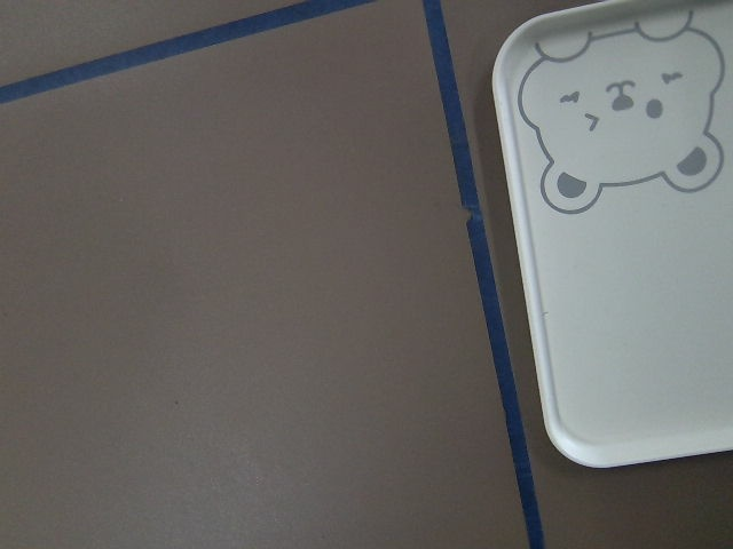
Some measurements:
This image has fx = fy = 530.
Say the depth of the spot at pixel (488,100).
Around 30.9 centimetres.

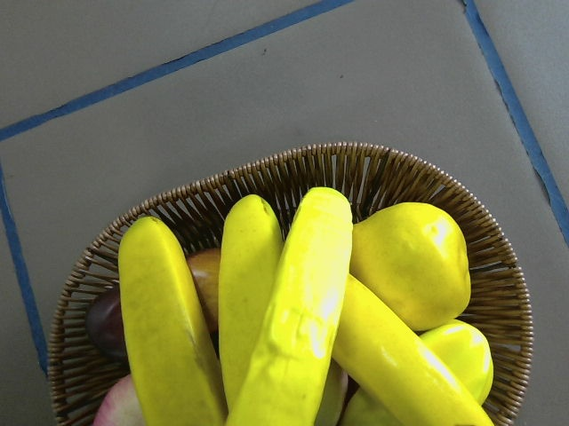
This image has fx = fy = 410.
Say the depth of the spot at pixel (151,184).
Around 32.7 centimetres.

